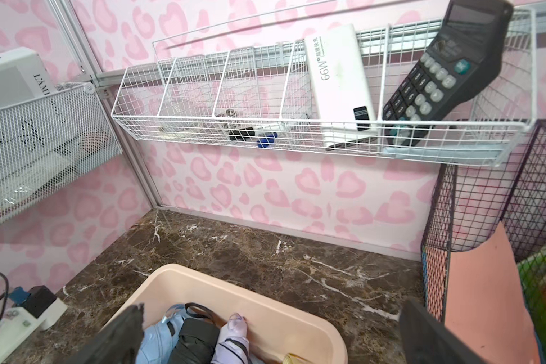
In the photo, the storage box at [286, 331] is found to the right of the gripper.
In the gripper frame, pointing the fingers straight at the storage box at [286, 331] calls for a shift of 0.029 metres right and 0.205 metres down.
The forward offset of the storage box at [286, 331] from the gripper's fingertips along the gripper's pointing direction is 0.132 metres.
